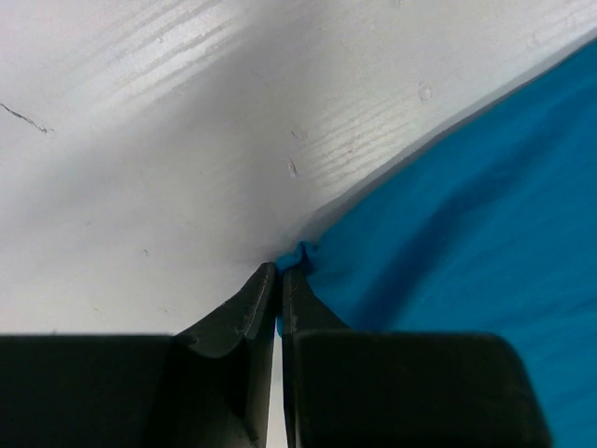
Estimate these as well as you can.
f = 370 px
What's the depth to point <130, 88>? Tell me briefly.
Roughly 11.5 cm from the viewpoint.
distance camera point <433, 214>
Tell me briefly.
Estimated at 14.3 cm.
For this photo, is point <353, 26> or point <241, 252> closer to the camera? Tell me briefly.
Closer: point <353, 26>
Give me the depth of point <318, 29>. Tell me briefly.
10.8 cm.
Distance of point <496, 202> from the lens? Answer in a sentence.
Point <496, 202> sits about 14.1 cm away.
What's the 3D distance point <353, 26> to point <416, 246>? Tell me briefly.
Straight line: 8.6 cm.
